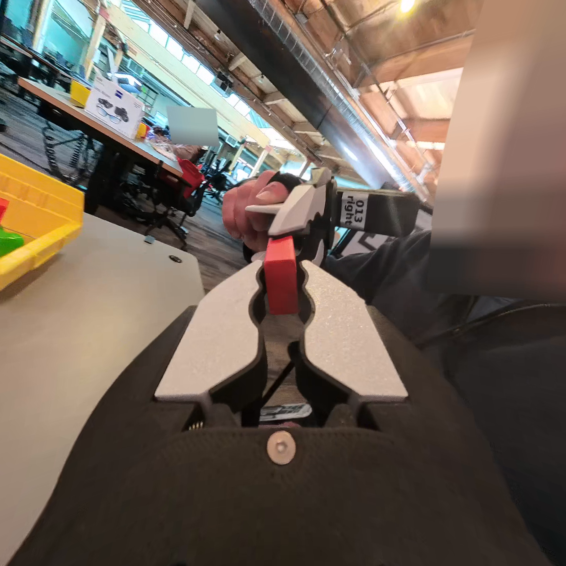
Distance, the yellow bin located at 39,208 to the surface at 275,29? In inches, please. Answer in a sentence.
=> The distance is about 154.1 inches.
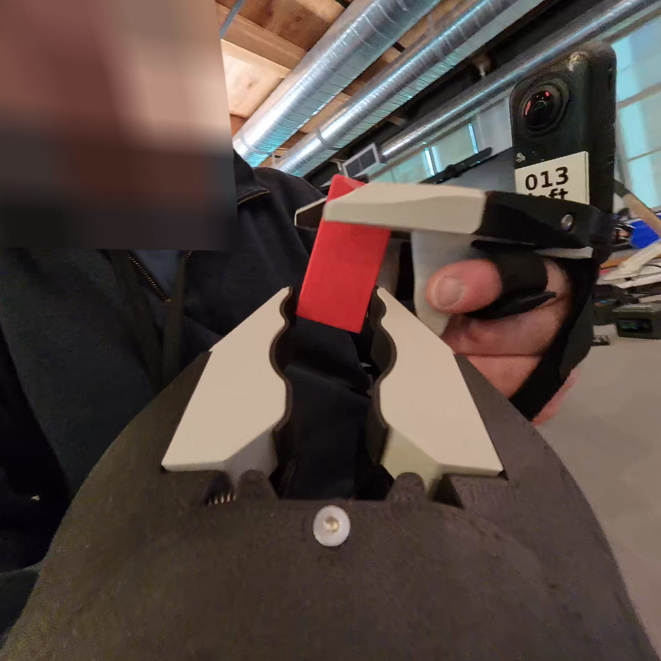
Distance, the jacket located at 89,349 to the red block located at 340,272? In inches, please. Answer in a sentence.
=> The distance is about 9.1 inches.
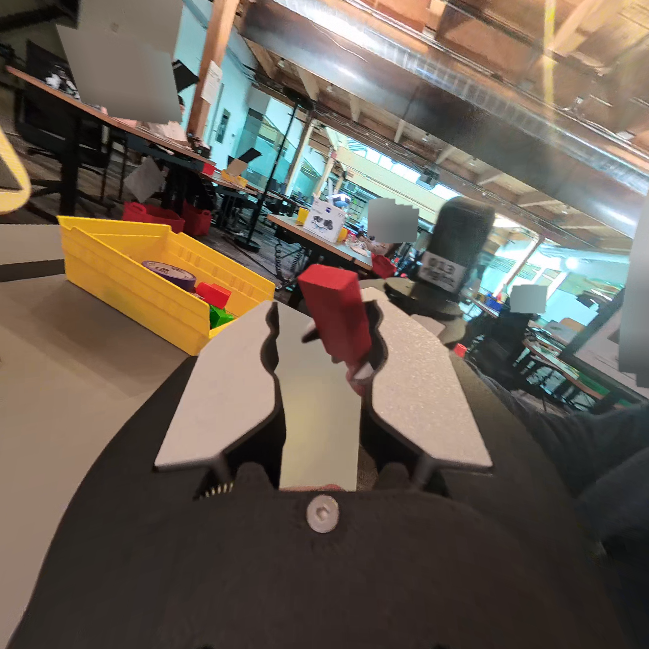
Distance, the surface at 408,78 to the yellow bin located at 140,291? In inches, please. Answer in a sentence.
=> The distance is about 177.2 inches.
